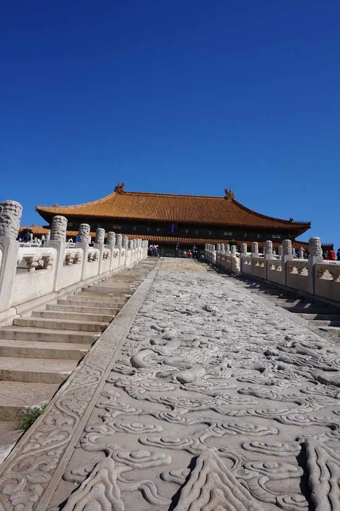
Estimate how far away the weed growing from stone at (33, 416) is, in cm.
223.2
